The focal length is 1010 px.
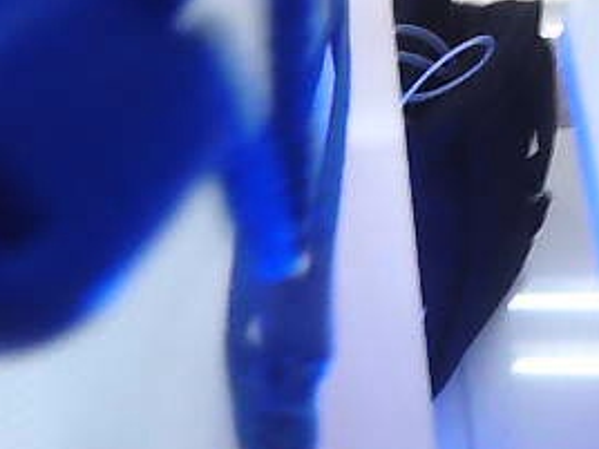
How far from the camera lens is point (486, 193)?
3.443ft

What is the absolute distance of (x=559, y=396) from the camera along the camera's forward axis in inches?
45.74

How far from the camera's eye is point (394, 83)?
1.575 ft

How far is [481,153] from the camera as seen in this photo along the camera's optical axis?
1.012m

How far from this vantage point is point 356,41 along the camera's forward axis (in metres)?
0.500

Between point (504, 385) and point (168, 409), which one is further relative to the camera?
point (504, 385)

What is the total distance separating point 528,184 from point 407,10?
24.6cm

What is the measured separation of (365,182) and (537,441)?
0.769m

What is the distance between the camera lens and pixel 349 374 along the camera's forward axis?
0.372m

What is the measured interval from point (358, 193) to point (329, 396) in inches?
4.01

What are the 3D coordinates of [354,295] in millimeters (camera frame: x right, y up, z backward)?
(21, -28, -397)

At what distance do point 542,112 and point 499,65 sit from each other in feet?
0.478

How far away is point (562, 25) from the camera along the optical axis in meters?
0.515

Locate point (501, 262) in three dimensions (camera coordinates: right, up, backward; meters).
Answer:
(0.227, -0.043, -1.159)

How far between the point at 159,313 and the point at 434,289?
2.275 feet

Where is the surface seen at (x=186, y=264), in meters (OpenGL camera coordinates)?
(-0.045, -0.016, -0.406)

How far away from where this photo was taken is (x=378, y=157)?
0.447 metres

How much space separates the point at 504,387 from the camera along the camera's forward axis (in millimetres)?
1172

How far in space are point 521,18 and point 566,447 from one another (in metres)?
0.461
